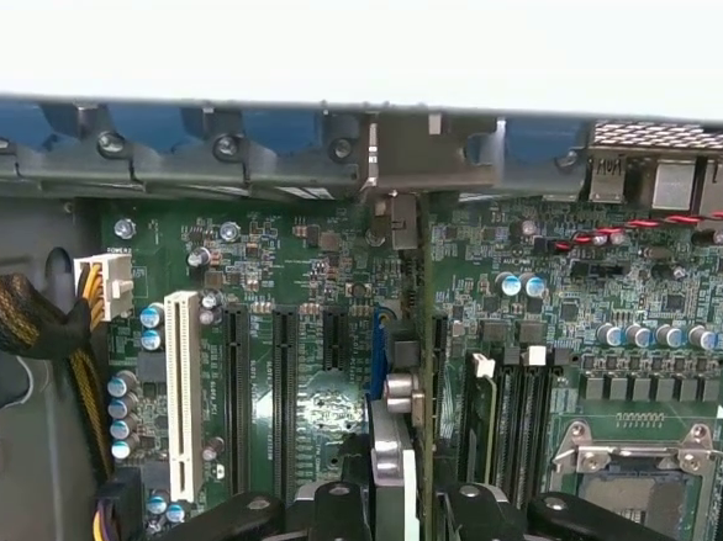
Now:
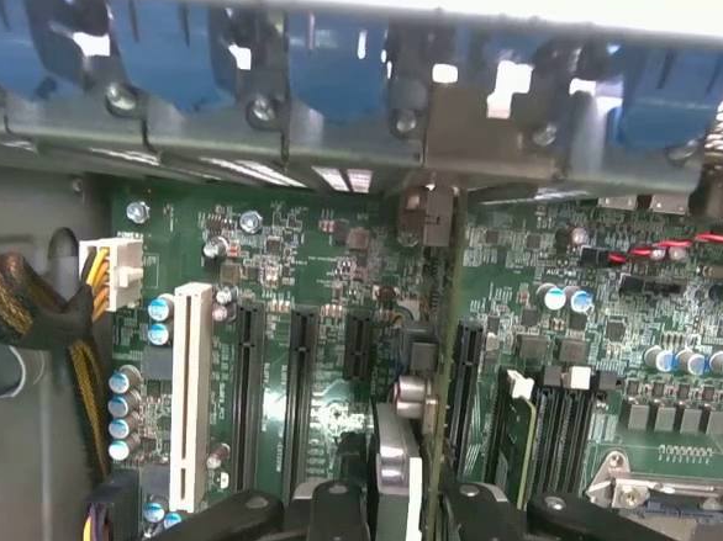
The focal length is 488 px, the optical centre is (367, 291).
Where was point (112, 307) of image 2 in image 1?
[107, 317]
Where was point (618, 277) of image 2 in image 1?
[569, 263]
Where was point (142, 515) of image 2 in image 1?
[146, 509]
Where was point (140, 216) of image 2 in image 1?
[127, 232]
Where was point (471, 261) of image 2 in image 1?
[434, 256]
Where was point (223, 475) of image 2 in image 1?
[219, 466]
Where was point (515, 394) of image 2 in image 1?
[479, 374]
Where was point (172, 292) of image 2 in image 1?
[161, 300]
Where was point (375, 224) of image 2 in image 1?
[344, 227]
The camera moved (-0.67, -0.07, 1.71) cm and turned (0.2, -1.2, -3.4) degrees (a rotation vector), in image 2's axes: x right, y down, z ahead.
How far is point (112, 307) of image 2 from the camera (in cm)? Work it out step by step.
In image 1: (107, 317)
Lens distortion: small
Without the rotation = (107, 317) rotated by (-0.2, 1.2, 3.4) degrees = (119, 303)
Shift in x = 119 - 112 = 7 px, too small to triangulate
Depth ≈ 16.2 cm
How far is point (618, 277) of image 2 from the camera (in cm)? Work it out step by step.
In image 1: (569, 263)
Lens distortion: small
Without the rotation = (569, 263) rotated by (-0.2, 1.2, 3.4) degrees = (582, 277)
Shift in x = 582 - 618 = -36 px
Pixels from centre = 582 - 367 = 215 px
Depth = (focal length · move right - pixels from centre · move ahead) / shift = (488 · (-0.67) - 215 · 1.71) / (-36) = (-326.96 - 367.65) / (-36) = -694.61 / (-36) = 19.3 cm
